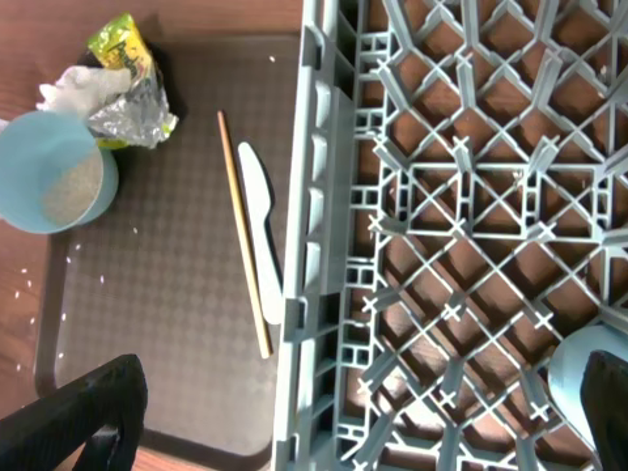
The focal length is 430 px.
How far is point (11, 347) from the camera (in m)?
0.481
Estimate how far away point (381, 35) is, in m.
0.363
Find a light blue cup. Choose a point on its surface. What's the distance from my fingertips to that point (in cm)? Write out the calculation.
Where the fingertips would meet: at (365, 389), depth ≈ 9.5 cm
Light blue cup: at (43, 144), depth ≈ 42.4 cm
Forward = object depth - fingertip depth = 42.4 - 9.5 = 32.9 cm
Right of the fingertips ≈ -32.4 cm
Down from the fingertips ≈ -12.4 cm
Total distance = sqrt(forward^2 + right^2 + down^2) = sqrt(32.9^2 + (-32.4)^2 + (-12.4)^2) = 47.8 cm
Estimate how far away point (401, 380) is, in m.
0.355
